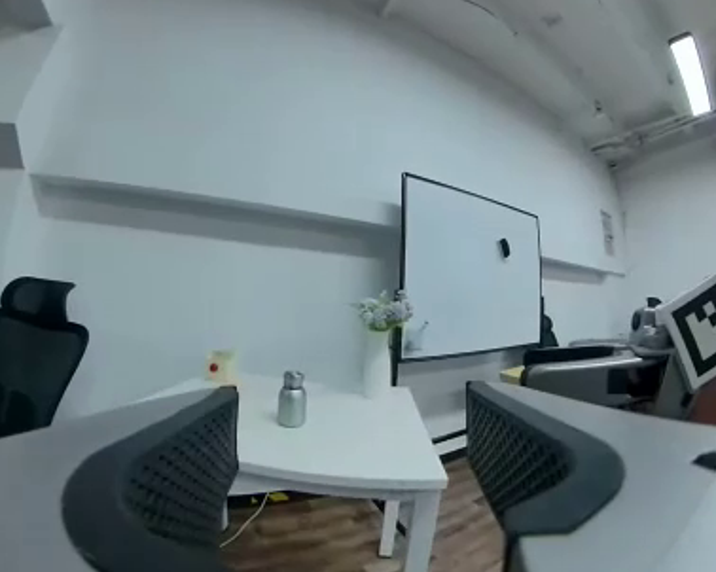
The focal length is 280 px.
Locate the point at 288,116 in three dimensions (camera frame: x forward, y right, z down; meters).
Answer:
(1.216, -0.340, -0.819)

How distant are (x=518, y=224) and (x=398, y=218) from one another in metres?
0.871

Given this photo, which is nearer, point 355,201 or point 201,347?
point 201,347

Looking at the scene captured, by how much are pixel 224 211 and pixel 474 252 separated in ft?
4.286

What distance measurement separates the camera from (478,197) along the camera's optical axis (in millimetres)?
1533

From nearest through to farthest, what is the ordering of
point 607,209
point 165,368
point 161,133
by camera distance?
point 161,133 → point 165,368 → point 607,209

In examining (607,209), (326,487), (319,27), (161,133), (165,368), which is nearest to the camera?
(326,487)

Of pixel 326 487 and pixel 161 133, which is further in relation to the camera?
pixel 161 133

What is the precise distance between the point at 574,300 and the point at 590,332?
0.543 metres

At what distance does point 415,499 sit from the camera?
0.508 metres

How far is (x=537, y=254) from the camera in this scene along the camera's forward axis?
5.876 feet

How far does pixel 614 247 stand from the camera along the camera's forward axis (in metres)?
2.946

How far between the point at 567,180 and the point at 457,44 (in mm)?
1746

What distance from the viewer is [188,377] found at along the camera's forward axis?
1164mm

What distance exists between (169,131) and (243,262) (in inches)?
26.63

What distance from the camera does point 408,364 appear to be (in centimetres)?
166.7

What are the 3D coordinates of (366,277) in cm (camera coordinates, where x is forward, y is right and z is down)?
(155.0, 4.6, -4.5)

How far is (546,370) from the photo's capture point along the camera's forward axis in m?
0.206

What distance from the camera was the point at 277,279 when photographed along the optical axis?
134.4 cm

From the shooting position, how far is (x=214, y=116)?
3.492ft

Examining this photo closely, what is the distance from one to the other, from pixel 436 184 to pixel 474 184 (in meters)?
0.537

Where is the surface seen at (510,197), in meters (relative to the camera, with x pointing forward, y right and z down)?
(1.929, 1.152, -0.637)

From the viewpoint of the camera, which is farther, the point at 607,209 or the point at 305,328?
the point at 607,209
